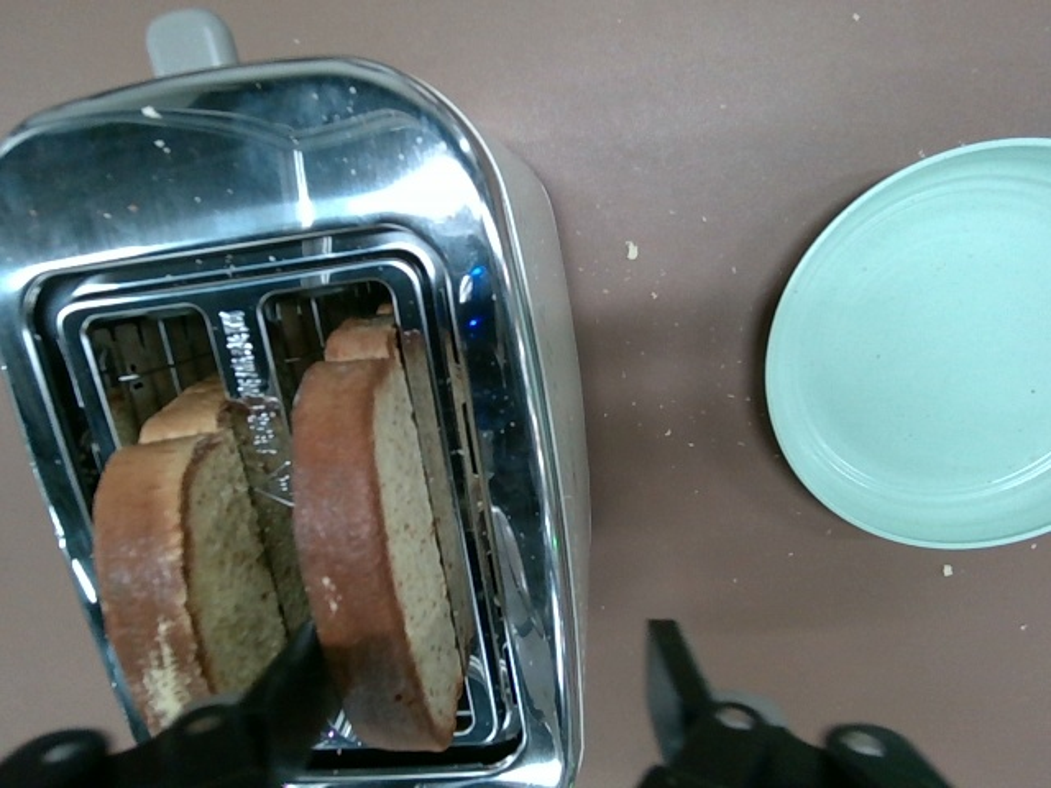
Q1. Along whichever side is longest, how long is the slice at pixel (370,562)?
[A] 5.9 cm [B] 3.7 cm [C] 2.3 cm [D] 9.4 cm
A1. [D]

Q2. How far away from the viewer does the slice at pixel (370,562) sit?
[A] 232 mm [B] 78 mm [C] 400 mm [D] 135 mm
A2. [D]

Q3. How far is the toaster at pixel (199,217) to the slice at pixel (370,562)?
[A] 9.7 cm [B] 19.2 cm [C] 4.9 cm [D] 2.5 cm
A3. [A]

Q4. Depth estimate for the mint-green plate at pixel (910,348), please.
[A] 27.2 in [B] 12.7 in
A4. [B]

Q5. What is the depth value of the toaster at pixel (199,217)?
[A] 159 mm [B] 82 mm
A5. [A]

